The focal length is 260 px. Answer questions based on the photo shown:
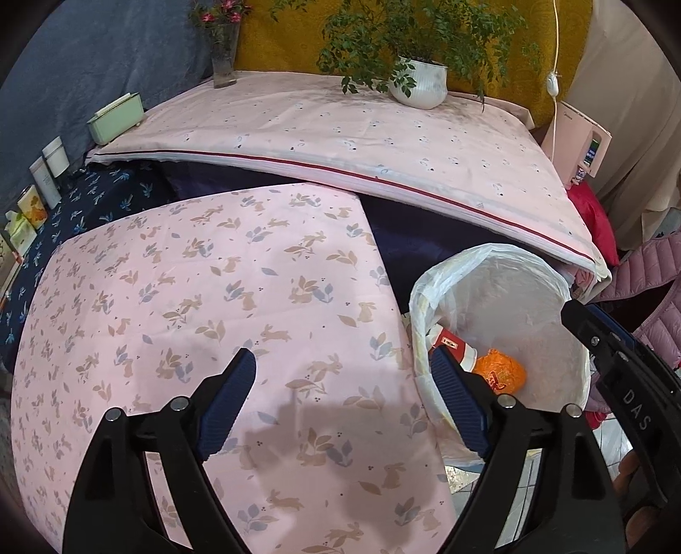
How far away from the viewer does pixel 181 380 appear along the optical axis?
0.203m

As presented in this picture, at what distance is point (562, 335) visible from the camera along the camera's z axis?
0.835 ft

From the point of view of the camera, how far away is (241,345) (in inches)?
9.06

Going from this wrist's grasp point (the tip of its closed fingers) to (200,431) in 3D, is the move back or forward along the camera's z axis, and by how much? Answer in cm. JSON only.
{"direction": "back", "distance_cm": 7.0}

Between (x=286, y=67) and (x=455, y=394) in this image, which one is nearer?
(x=455, y=394)

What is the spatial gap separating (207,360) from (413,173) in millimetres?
351

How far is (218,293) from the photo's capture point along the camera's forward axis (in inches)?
10.36

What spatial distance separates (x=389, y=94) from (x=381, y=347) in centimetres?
72.4

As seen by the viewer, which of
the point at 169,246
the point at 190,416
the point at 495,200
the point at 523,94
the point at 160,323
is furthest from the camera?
the point at 523,94

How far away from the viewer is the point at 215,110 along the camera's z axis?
0.547 meters

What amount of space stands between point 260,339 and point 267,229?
150 millimetres

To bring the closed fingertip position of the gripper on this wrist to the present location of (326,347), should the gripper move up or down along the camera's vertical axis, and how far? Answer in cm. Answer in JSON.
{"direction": "down", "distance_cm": 3.0}

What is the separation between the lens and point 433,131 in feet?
1.551

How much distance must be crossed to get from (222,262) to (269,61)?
40.74 inches

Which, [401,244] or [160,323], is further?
[401,244]

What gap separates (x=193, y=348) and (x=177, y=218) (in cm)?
21.6

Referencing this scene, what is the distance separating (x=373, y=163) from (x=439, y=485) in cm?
39.3

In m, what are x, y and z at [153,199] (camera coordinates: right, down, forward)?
(-0.564, -0.230, 0.614)

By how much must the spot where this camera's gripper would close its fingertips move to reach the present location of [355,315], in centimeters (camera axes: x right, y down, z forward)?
(1.4, 0.3, 12.1)

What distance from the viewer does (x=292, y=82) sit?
70.6cm

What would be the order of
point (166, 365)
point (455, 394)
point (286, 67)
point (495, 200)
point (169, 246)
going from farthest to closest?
point (286, 67)
point (495, 200)
point (169, 246)
point (166, 365)
point (455, 394)

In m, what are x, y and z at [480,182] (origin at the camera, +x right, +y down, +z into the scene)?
(0.221, -0.149, 0.355)

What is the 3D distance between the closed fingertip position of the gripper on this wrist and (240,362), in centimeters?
5.3

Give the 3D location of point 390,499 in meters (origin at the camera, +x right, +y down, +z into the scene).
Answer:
(0.039, 0.179, 0.151)

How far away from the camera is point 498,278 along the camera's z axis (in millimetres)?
317

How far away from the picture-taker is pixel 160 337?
226 mm

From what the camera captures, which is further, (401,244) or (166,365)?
(401,244)
